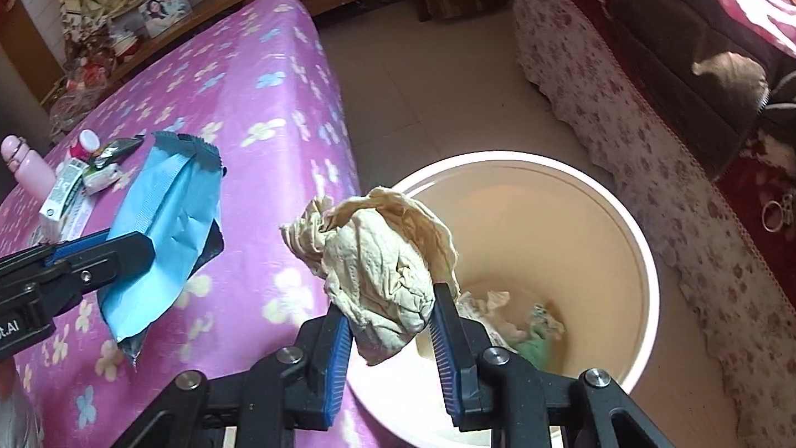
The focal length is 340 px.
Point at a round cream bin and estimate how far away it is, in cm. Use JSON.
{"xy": [605, 230], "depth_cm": 26.1}
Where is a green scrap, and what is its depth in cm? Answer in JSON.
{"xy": [533, 341], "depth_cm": 37.9}
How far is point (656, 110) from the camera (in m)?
0.35
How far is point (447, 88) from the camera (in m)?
0.99
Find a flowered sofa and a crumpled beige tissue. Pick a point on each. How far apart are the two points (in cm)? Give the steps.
Flowered sofa: pixel (632, 98), depth ≈ 42.2 cm
Crumpled beige tissue: pixel (383, 259), depth ≈ 10.1 cm
Gap in the image plane ≈ 42.8 cm
Depth gap = 42.2 − 10.1 = 32.1 cm
Total distance = √(gap in the image plane² + depth gap²) = √(42.8² + 32.1²) = 53.5 cm
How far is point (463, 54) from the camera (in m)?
1.08
